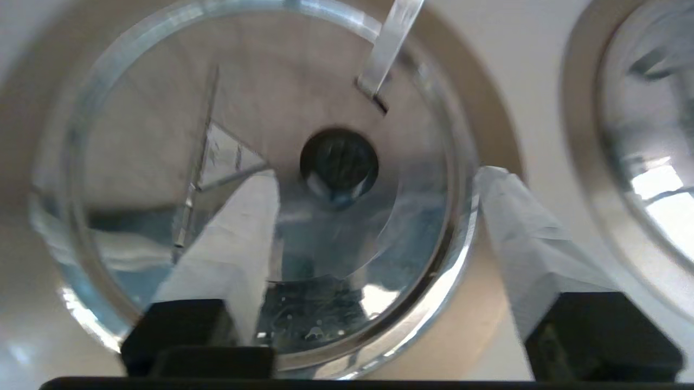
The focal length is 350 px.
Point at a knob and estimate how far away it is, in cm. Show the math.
Position in the image: (339, 164)
Opposite edges: (315, 134), (363, 194)
Span in pixels = √((363 - 315)² + (194 - 134)²) = 77 px
Actual span ≈ 4.4 cm
Depth = focal length × actual span / span in pixels = 350 × 4.4 / 77 = 20.0 cm
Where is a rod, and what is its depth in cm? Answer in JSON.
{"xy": [387, 48], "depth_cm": 21.8}
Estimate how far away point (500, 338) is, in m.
0.208
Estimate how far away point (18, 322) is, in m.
0.170
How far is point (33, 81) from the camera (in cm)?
19.7
